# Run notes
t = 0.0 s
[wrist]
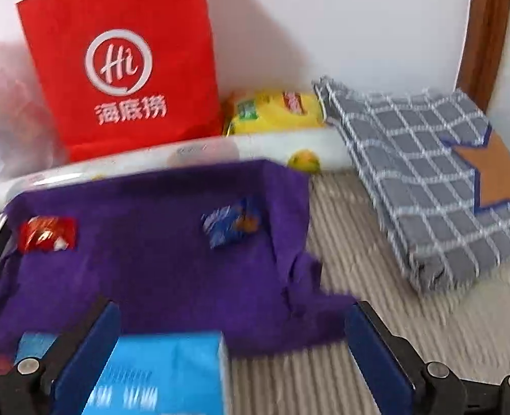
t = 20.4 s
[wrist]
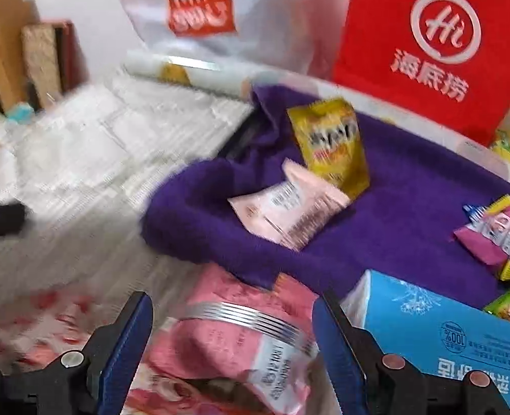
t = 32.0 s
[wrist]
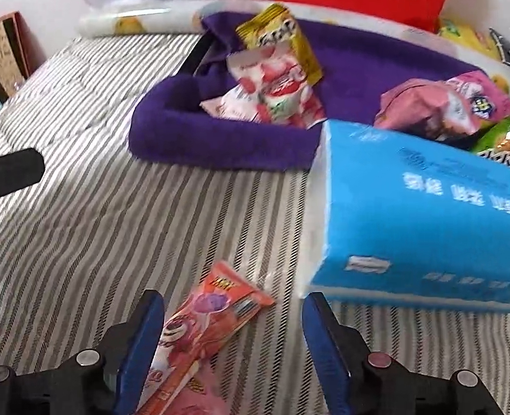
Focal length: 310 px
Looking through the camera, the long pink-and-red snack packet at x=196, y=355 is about 12 centimeters away.
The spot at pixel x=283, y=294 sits 17 centimeters from the camera.
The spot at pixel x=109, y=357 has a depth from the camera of 7 centimeters.
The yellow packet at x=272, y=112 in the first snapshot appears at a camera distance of 42 centimeters.
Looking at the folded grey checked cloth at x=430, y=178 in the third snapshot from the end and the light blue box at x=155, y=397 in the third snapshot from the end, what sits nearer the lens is the light blue box.
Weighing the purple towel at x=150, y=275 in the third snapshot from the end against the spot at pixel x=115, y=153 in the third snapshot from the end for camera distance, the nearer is the purple towel at x=150, y=275 in the third snapshot from the end.
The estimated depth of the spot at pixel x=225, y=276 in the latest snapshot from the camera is 16 centimeters.
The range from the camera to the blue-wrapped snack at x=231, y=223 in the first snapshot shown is 30 centimeters.
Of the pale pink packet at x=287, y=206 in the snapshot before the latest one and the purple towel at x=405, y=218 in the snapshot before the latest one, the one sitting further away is the purple towel.
